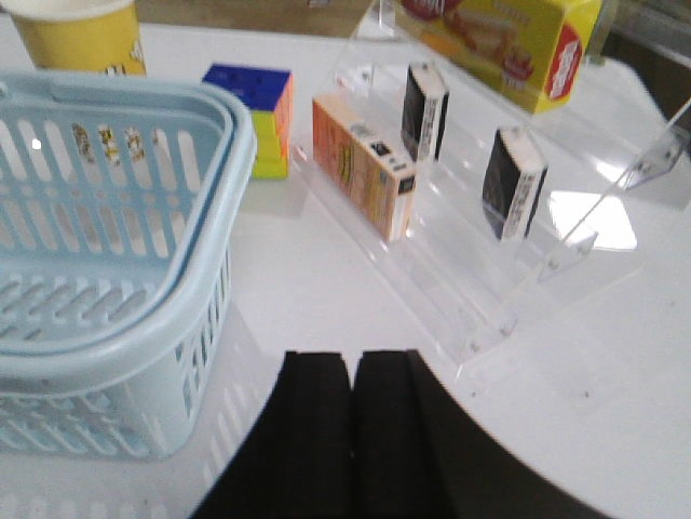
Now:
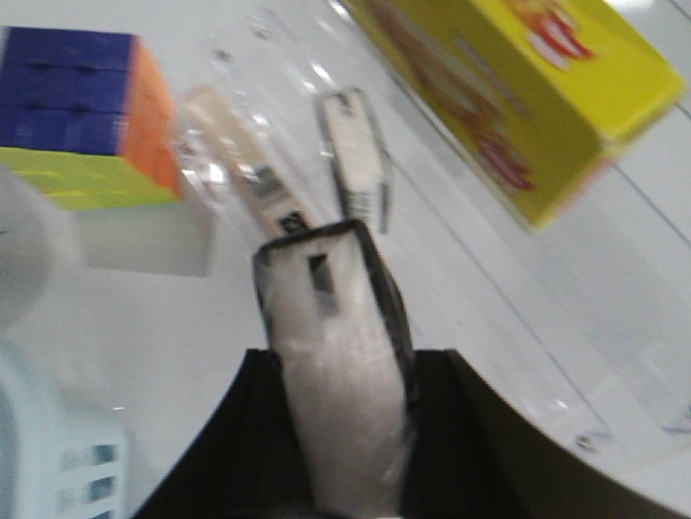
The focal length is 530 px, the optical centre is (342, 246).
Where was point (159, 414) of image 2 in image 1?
[251, 290]
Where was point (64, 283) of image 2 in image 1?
hidden
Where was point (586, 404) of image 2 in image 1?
[586, 304]
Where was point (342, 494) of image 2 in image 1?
out of view
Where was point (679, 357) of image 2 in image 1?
[654, 280]
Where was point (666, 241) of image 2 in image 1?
[631, 216]
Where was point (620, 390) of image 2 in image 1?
[611, 297]
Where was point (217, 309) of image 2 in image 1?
[298, 234]
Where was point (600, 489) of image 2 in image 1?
on the gripper
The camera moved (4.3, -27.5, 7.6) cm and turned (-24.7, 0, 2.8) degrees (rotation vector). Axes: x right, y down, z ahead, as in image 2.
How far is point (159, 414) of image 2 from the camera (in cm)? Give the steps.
In image 1: (251, 290)
Lens distortion: small
Without the rotation = (251, 290) rotated by (24.7, 0, -2.8) degrees = (242, 59)
Parallax in y = 59 - 414 = -355 px
Pixels from centre = 59 - 246 = -187 px
Depth = (focal length * move down - pixels from centre * move ahead) / parallax = (530 * (-27.5) - (-187) * 7.6) / (-355) = (-14575 - (-1421.2)) / (-355) = -13153.8 / (-355) = 37.1 cm
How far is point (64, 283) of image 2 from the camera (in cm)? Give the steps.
In image 1: hidden, so can't triangulate
Depth by eye: about 39.9 cm
